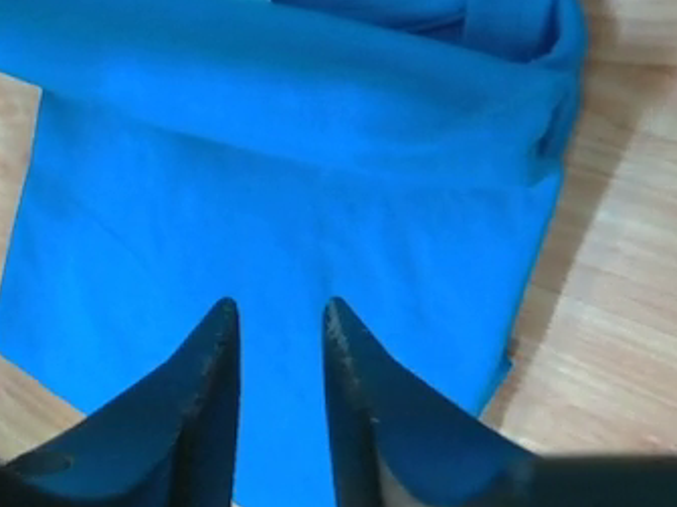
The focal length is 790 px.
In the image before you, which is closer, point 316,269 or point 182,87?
point 182,87

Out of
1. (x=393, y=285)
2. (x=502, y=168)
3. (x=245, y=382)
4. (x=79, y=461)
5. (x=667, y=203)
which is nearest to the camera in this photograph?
(x=79, y=461)

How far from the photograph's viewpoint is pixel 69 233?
307mm

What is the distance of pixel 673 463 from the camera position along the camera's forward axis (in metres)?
0.04

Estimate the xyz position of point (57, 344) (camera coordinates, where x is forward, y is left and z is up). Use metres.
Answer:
(0.320, 0.117, -0.038)

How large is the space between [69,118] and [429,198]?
0.16 metres

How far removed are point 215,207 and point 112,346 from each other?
80mm

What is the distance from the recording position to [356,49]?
0.674ft

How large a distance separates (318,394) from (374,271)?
5.2cm

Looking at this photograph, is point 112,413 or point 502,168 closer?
point 112,413

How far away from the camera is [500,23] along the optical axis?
209mm

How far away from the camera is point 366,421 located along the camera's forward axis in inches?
3.52

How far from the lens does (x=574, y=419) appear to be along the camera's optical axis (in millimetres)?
244

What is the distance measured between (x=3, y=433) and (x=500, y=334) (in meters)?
0.35

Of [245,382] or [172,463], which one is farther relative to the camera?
[245,382]

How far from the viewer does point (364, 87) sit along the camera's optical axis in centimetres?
19.1

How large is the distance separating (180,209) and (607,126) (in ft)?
0.47

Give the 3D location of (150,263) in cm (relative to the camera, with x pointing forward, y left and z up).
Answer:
(28.7, 7.0, -0.4)

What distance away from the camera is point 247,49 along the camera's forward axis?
217mm

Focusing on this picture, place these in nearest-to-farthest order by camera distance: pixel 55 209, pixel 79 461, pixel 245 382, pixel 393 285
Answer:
pixel 79 461 < pixel 393 285 < pixel 245 382 < pixel 55 209

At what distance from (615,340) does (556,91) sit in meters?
0.08

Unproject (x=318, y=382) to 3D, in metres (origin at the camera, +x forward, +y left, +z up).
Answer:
(0.264, 0.007, -0.043)

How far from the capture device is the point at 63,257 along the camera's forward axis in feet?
1.02
